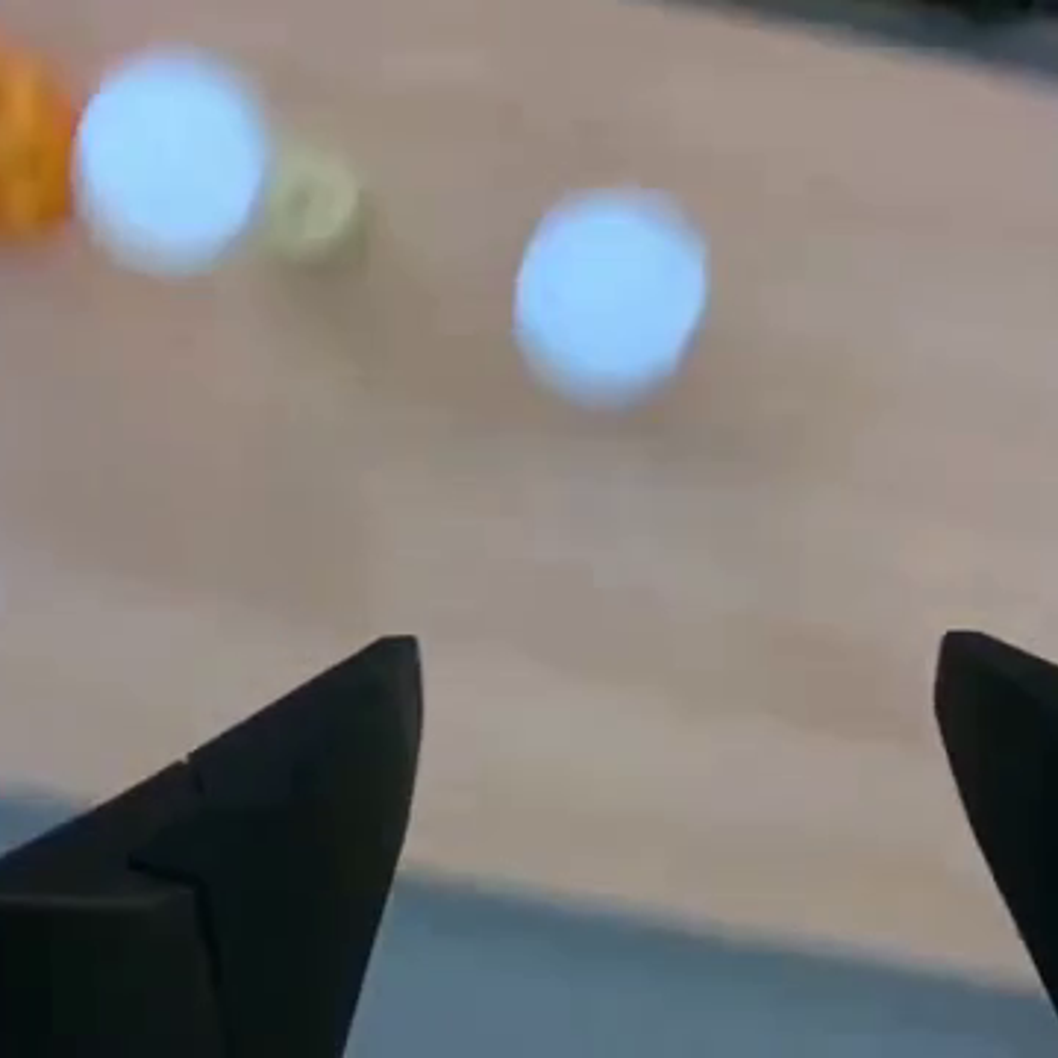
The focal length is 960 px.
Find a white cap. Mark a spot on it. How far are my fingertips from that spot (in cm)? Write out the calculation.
Where the fingertips would meet: at (710, 694), depth ≈ 10.9 cm
White cap: at (168, 136), depth ≈ 13.1 cm
Forward = object depth - fingertip depth = 13.1 - 10.9 = 2.2 cm
Right of the fingertips ≈ -7.2 cm
Down from the fingertips ≈ -7.3 cm
Distance = √(forward² + right² + down²) = √(2.2² + (-7.2)² + (-7.3)²) = 10.5 cm
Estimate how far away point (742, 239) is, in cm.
19.2
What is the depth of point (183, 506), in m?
0.207
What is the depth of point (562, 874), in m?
0.225
